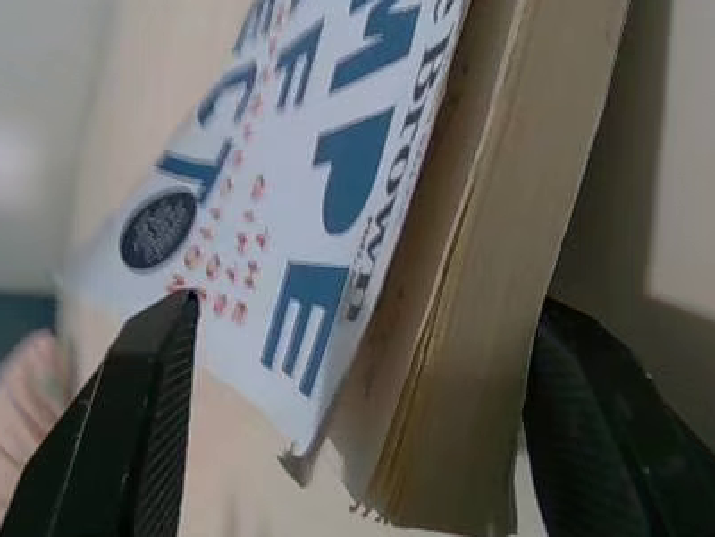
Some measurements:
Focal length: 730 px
camera to the spot at <689, 208> distance pls
Give it in cm. Digits only. Answer: 9.7
i need the depth for the spot at <483, 491>
Give it in cm. Digits only. Answer: 9.2
In three-dimensional space, how far apart are the spot at <476, 330> and the spot at <483, 491>? Give it in cm. Digits only. Answer: 2.0
What is the depth value of the spot at <190, 124>? Give it in cm. Digits only. Answer: 26.3
